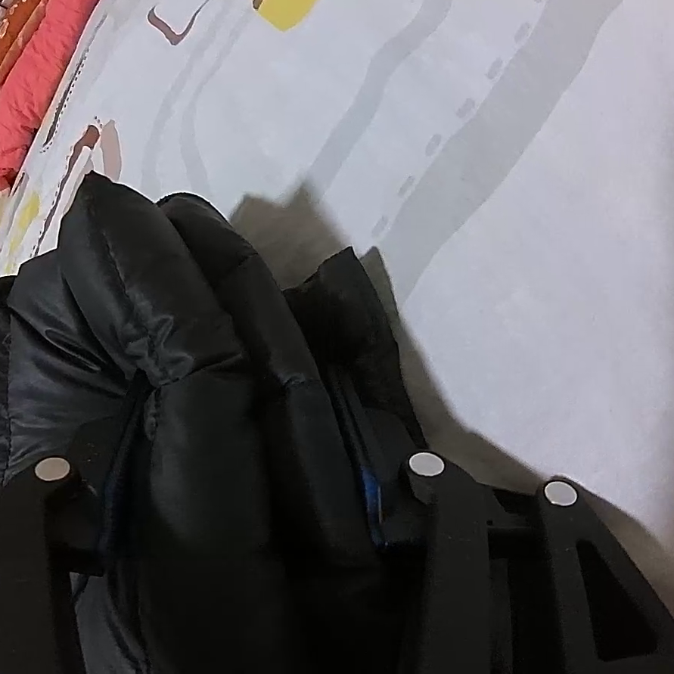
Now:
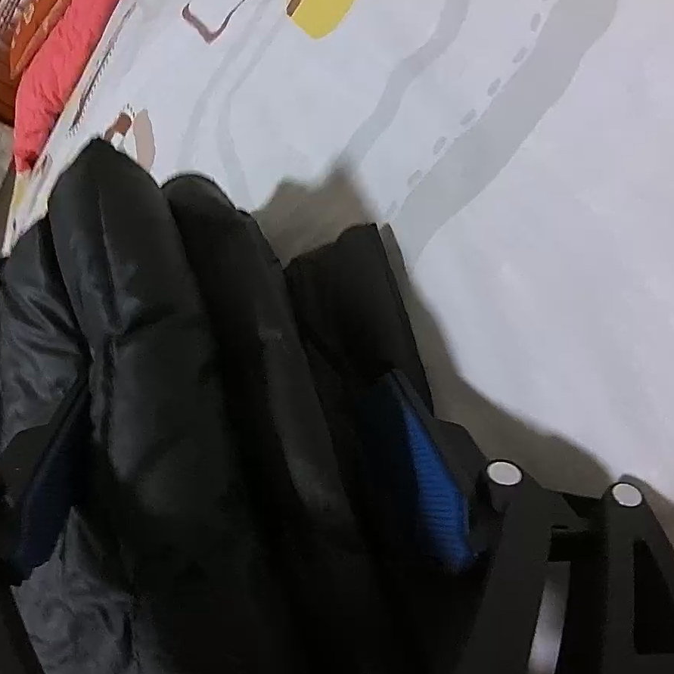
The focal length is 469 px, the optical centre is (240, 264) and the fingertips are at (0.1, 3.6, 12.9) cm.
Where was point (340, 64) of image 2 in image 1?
[313, 55]
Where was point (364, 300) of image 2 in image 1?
[347, 337]
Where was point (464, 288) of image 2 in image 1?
[468, 319]
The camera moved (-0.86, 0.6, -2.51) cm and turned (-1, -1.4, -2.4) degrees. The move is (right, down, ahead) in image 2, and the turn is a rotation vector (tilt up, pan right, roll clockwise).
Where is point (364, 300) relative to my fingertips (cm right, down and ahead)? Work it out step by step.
In image 1: (347, 337)
Lens distortion: small
Corrected for the turn = (347, 337) rotated by (1, 1.4, 2.4) degrees = (356, 334)
Disparity in y = 334 - 300 = 34 px
Pixels from centre = 334 - 264 = 70 px
Depth = (focal length * move down - pixels from centre * move ahead) / disparity = (469 * 0.6 - 70 * (-2.51)) / 34 = (281.4 - (-175.7)) / 34 = 457.1 / 34 = 13.4 cm
Right of the camera = (x - centre x) * depth / focal length = (364 - 240) * 13.4 / 469 = 3.5 cm
Down from the camera = (y - centre y) * depth / focal length = (300 - 264) * 13.4 / 469 = 1.0 cm
From the fingertips = (right, down, depth) - fingertips = (3.5, 1.0, 13.4) - (0.1, 3.6, 12.9) = (3.4, -2.6, 0.5) cm
Between the fingers? no
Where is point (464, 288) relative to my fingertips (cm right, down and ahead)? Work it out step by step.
In image 1: (468, 319)
Lens distortion: too large to triangulate
Estimated depth: about 11.7 cm
Right of the camera: about 6.1 cm
Down from the camera: about 0.6 cm
From the fingertips = (right, down, depth) - fingertips = (6.1, 0.6, 11.7) - (0.1, 3.6, 12.9) = (6.0, -3.0, -1.2) cm
Between the fingers? no
